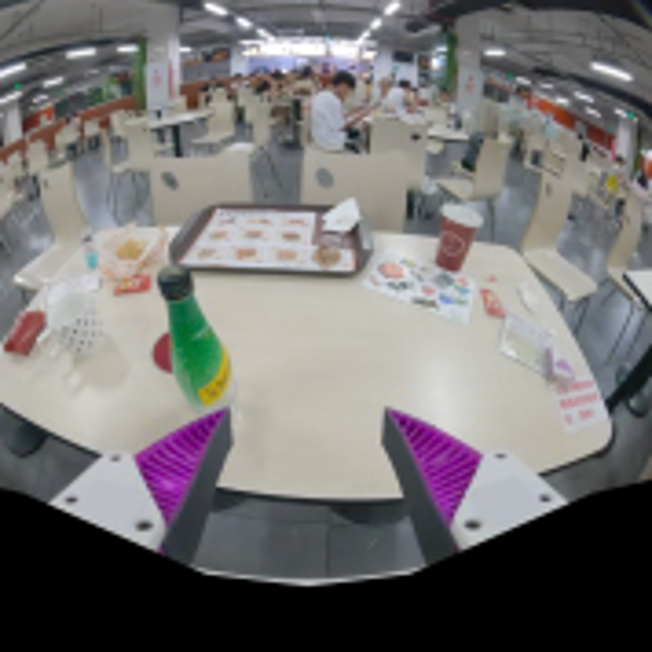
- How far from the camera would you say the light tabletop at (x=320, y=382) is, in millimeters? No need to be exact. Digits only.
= 451
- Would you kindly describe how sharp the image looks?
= Rather soft and low-resolution
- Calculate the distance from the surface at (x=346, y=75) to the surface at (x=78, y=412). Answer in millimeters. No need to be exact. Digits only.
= 2753
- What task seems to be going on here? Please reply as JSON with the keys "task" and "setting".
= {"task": "clearing used items from a table", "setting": "food court or canteen"}
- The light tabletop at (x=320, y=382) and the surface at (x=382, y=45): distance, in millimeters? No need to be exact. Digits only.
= 7310
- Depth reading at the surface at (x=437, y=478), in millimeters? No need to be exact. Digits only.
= 96
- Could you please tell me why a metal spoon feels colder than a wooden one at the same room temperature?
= Metal conducts heat away from your hand faster than wood does, so it feels colder.
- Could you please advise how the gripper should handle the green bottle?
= Grip it gently but firmly around the body and keep it upright so that it doesn't tip or spill.
